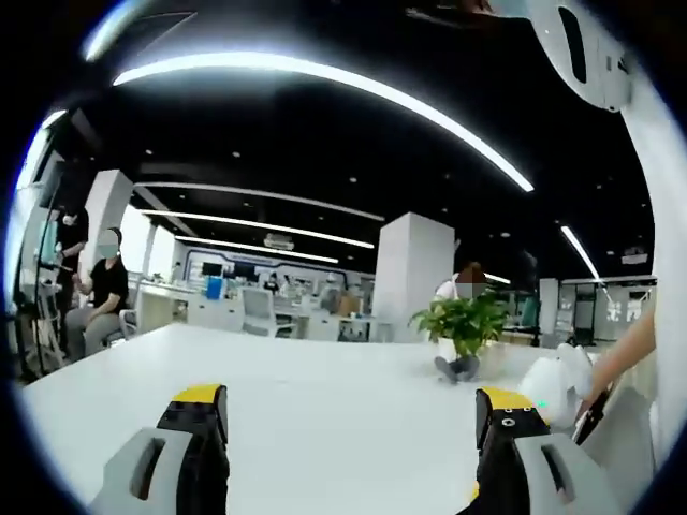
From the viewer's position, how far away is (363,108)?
1.579m

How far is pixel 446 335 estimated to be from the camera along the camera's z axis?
78.9 centimetres

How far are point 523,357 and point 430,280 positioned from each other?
2368 mm

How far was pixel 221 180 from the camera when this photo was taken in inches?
104.68

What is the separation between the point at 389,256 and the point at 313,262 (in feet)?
6.890

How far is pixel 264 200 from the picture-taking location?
11.180 feet

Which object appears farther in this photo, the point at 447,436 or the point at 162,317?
the point at 162,317

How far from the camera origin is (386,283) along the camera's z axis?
3.640 m

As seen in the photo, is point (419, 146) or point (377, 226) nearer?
point (419, 146)

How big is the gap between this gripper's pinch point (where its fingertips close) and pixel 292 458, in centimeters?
26.1

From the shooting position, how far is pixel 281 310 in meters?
2.695

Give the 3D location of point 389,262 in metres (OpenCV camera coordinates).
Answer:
(0.550, -0.255, 3.717)

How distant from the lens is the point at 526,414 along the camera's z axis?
0.206ft

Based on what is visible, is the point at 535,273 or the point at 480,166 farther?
the point at 480,166

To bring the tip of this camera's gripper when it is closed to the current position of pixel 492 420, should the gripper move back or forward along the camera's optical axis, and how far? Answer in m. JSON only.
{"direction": "back", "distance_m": 0.057}

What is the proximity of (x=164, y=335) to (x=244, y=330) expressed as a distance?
1.507 meters

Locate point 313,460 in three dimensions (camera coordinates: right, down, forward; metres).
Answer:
(-0.061, 0.268, 0.248)

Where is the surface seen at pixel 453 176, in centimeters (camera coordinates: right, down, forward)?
(118.2, -122.6, 237.0)

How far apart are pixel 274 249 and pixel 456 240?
12.733 feet

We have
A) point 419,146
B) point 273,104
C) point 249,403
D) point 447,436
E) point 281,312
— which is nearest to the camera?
point 447,436

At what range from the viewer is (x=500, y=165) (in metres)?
1.824

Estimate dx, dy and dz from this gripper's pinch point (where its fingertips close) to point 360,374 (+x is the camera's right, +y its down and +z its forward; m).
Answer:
(0.017, 0.268, 0.573)

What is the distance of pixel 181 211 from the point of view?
11.889 ft

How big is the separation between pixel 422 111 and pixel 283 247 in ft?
13.384

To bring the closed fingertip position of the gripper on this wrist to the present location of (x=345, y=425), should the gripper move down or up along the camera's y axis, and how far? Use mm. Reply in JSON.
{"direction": "down", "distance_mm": 234}

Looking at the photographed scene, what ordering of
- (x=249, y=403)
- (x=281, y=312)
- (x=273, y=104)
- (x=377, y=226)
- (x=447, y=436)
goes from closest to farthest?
1. (x=447, y=436)
2. (x=249, y=403)
3. (x=273, y=104)
4. (x=281, y=312)
5. (x=377, y=226)

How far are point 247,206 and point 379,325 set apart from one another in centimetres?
307.6
